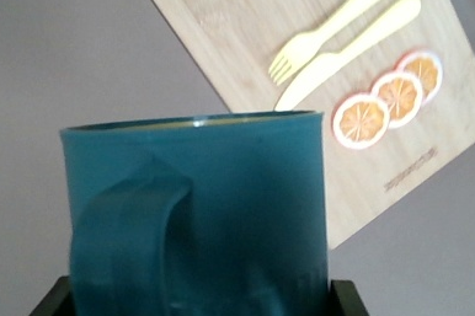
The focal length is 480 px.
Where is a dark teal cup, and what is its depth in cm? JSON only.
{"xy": [198, 268], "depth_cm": 10.8}
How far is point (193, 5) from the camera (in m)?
0.41
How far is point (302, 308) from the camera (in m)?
0.12
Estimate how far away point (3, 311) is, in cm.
45.7
